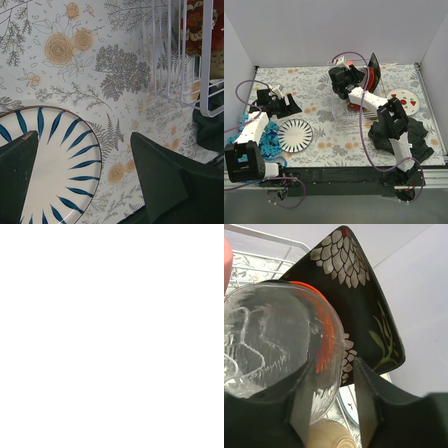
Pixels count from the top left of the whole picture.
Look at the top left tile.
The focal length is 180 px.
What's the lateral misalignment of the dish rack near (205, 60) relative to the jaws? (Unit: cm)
15.3 centimetres right or so.

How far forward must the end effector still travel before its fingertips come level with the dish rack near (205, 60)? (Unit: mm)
Something like 119 millimetres.

